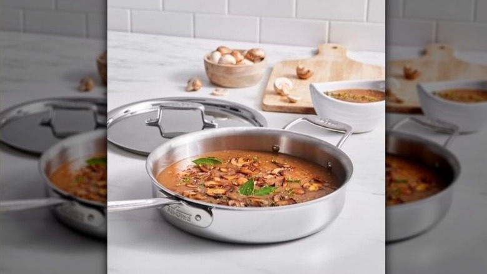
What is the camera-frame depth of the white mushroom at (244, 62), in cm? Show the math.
Edges: (237, 63), (254, 63)
Actual span parallel to the image plane ≈ 3.4 cm
Span in pixels = 254 - 237 = 17 px
Focal length ≈ 1050 px
Depth = focal length · actual span / span in pixels = 1050 · 3.4 / 17 = 210.0 cm
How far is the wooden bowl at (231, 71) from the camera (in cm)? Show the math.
Edges: (203, 63), (266, 70)
Actual span parallel to the image plane ≈ 12.6 cm
Span in pixels = √((266 - 203)² + (70 - 63)²) = 63 px
Depth = focal length · actual span / span in pixels = 1050 · 12.6 / 63 = 210.0 cm
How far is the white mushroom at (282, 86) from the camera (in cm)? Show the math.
Edges: (273, 85), (292, 85)
Actual span parallel to the image plane ≈ 3.8 cm
Span in pixels = 292 - 273 = 19 px
Depth = focal length · actual span / span in pixels = 1050 · 3.8 / 19 = 210.0 cm
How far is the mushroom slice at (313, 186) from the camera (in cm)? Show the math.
Edges: (303, 186), (322, 186)
Actual span parallel to the image plane ≈ 2.9 cm
Span in pixels = 322 - 303 = 19 px
Depth = focal length · actual span / span in pixels = 1050 · 2.9 / 19 = 160.3 cm
